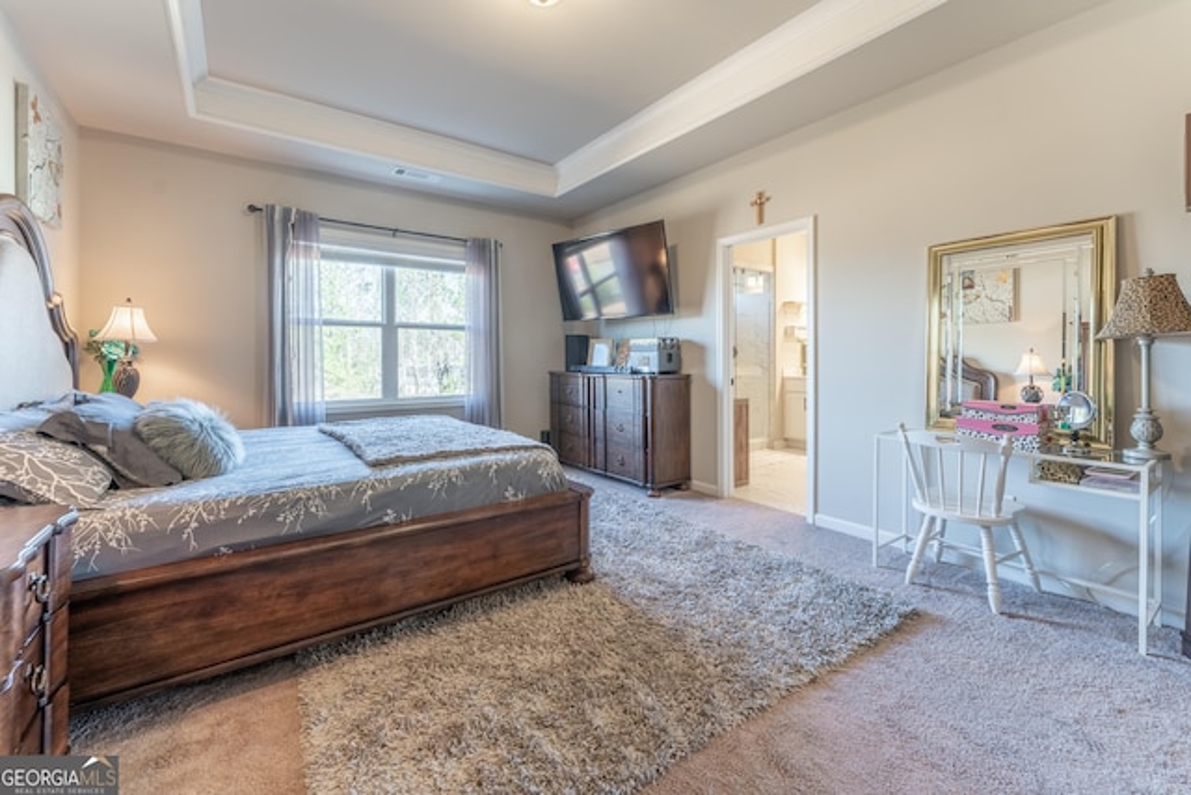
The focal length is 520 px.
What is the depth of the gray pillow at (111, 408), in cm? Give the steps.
Opposite edges: (73, 395), (142, 411)
Actual size ≈ 27.7 cm
Apparent size = √((142 - 73)² + (411 - 395)²) = 71 px
Depth = focal length · actual size / apparent size = 520 · 27.7 / 71 = 202.9 cm
